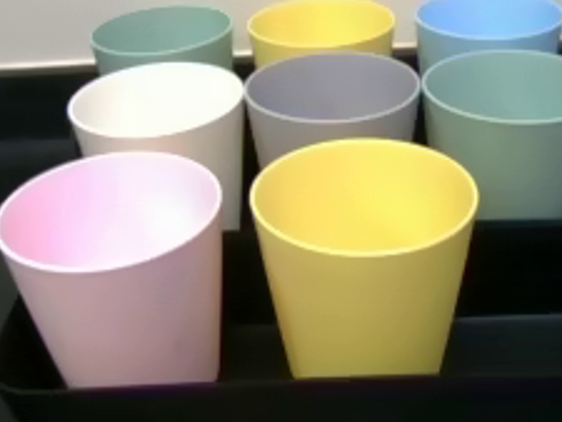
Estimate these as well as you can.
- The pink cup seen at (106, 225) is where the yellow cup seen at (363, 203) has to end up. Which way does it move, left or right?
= left
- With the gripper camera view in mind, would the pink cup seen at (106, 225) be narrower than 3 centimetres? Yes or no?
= no
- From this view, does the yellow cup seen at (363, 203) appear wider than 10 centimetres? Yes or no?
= no
